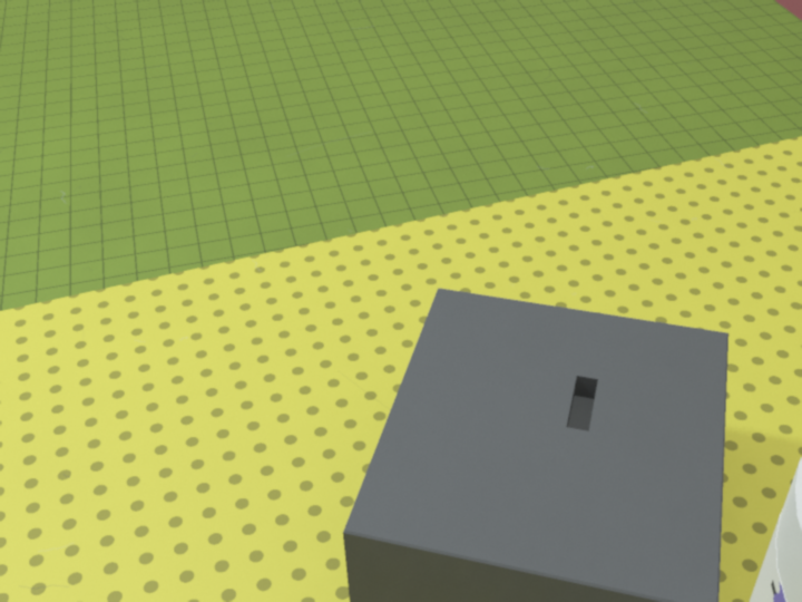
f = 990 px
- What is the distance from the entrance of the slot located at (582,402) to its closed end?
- approximately 0.3 inches
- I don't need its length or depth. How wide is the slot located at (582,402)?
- approximately 0.2 inches
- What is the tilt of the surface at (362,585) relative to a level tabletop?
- approximately 90°
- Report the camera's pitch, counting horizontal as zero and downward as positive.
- approximately 40°
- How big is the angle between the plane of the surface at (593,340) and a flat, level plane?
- approximately 0°
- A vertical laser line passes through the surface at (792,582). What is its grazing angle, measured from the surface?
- approximately 0°
